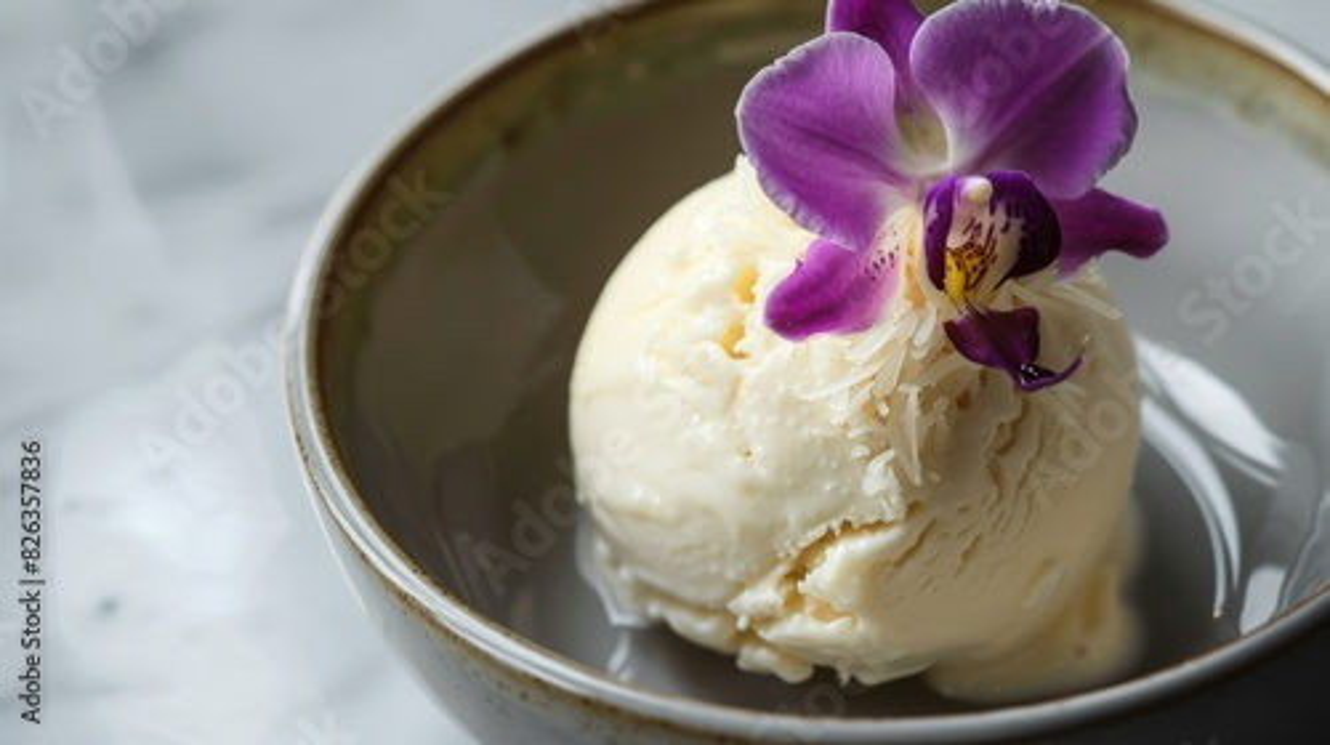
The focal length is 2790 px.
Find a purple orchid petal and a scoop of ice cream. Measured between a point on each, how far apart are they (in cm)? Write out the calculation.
Purple orchid petal: at (828, 137), depth ≈ 28.6 cm
Scoop of ice cream: at (852, 469), depth ≈ 29.7 cm
Gap in the image plane ≈ 3.5 cm
Depth gap = 29.7 − 28.6 = 1.1 cm
Distance = √(gap in the image plane² + depth gap²) = √(3.5² + 1.1²) = 3.7 cm
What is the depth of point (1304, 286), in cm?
33.9
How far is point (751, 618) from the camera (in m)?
0.31
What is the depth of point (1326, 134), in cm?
33.2
